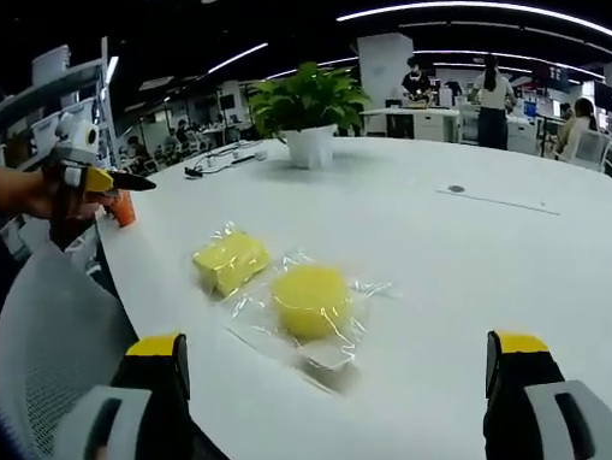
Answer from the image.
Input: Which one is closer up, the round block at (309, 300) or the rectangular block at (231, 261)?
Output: round block
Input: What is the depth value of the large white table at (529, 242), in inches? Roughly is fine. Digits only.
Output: 11
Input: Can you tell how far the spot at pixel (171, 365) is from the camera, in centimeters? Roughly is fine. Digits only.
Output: 7
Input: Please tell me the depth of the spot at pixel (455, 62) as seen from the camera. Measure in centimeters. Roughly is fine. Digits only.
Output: 427
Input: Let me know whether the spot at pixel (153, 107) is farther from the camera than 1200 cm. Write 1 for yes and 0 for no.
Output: 0
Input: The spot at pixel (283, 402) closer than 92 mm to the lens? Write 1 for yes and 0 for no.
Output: 0
